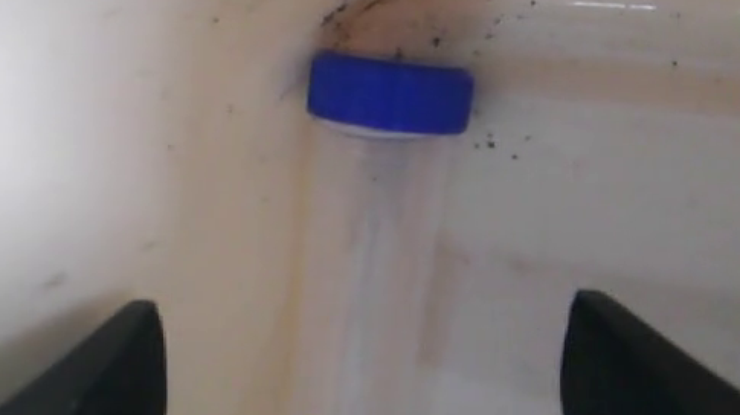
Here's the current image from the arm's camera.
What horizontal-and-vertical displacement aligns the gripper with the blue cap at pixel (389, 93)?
0.6 centimetres right / 3.2 centimetres up
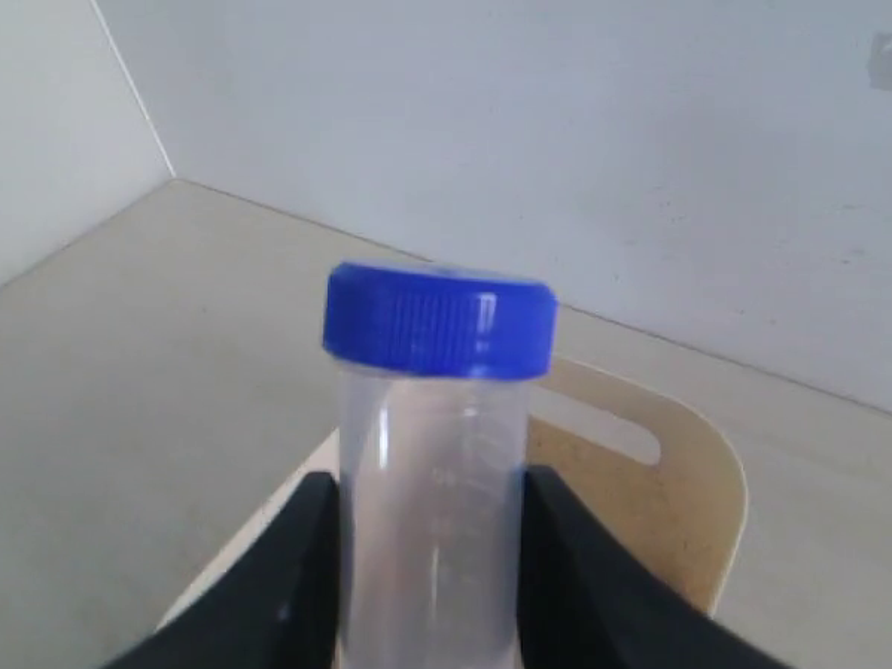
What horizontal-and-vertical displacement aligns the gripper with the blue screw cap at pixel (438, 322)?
0.2 centimetres right / 3.9 centimetres up
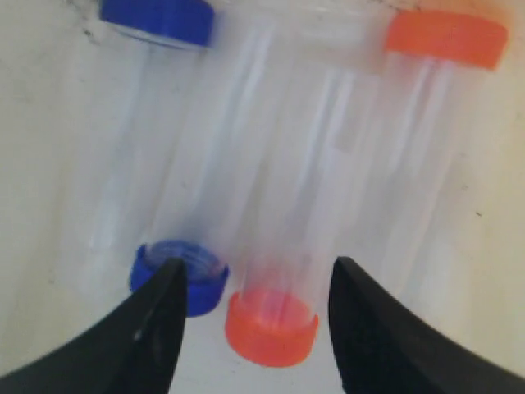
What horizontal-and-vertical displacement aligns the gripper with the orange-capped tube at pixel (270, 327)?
0.4 centimetres right / 3.0 centimetres down
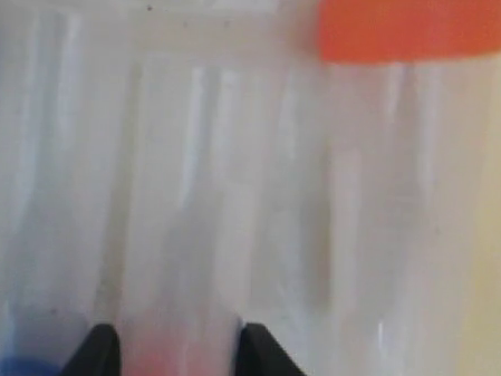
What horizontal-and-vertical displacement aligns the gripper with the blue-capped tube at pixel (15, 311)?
3.6 centimetres left / 1.0 centimetres up
